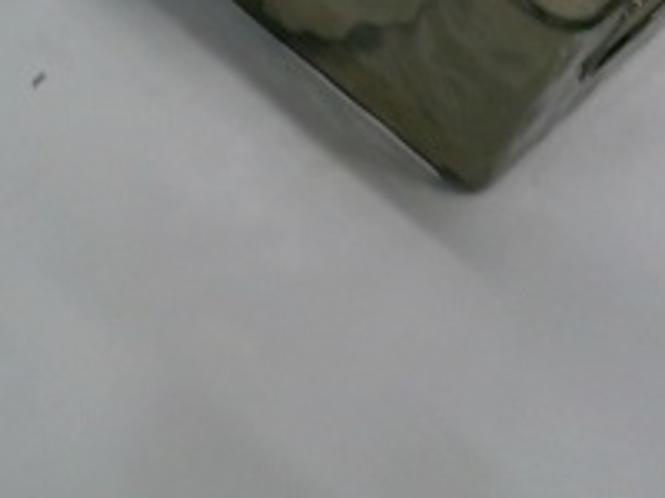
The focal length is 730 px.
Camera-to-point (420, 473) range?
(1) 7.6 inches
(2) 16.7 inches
1
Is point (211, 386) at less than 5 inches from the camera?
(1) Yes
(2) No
2
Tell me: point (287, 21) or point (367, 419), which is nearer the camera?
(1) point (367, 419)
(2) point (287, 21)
1
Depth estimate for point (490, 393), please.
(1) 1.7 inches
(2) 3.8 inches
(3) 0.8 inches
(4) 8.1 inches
4
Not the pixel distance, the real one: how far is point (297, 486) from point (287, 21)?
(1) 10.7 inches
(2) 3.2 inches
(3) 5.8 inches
3
